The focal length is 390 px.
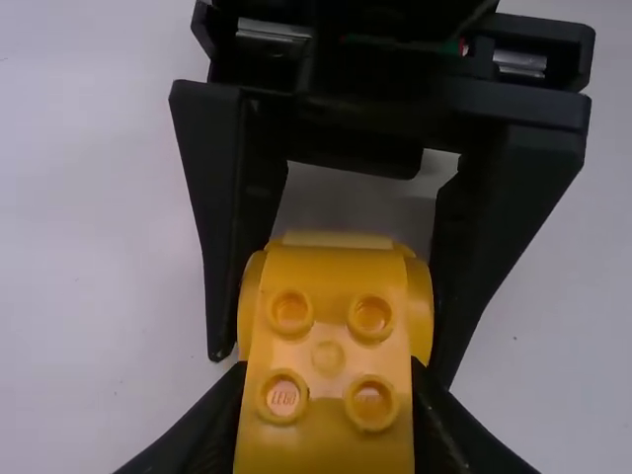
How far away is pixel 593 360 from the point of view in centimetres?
12.9

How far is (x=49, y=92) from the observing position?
0.654 feet

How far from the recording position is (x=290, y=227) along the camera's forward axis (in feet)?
0.513

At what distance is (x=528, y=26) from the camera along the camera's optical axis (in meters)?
0.092

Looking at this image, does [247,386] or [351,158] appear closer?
[247,386]

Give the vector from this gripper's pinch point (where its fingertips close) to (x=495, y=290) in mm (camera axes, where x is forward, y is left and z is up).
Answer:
(5, -44, 21)

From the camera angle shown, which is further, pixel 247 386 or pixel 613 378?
pixel 613 378

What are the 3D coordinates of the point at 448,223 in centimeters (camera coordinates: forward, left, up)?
(12.6, -4.1, 0.6)

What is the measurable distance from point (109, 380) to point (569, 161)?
15.1 cm

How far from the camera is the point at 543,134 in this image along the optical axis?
0.088m

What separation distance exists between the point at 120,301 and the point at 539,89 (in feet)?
0.488

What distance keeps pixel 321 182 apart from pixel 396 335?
99 mm

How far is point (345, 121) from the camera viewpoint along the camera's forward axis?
9.9 centimetres

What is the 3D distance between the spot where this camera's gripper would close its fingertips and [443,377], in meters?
0.037

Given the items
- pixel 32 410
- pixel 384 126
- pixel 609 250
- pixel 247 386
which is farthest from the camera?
pixel 609 250

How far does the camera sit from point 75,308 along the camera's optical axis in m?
0.142

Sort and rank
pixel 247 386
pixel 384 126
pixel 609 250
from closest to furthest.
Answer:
pixel 247 386
pixel 384 126
pixel 609 250

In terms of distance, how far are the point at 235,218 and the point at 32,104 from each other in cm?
16.9

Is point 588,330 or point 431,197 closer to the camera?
point 588,330

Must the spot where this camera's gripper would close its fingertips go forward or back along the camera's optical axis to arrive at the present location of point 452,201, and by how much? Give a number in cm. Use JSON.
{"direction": "forward", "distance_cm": 3.2}

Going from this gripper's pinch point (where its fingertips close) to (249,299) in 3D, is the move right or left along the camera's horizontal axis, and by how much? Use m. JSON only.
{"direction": "left", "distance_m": 0.018}

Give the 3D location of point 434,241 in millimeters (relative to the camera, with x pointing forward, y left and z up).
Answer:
(140, -40, 0)

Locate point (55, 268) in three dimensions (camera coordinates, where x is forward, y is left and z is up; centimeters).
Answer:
(15.0, 10.6, -1.1)

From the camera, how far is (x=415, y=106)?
92 mm

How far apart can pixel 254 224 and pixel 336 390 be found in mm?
57

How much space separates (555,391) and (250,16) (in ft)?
0.473

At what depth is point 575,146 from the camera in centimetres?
8.7
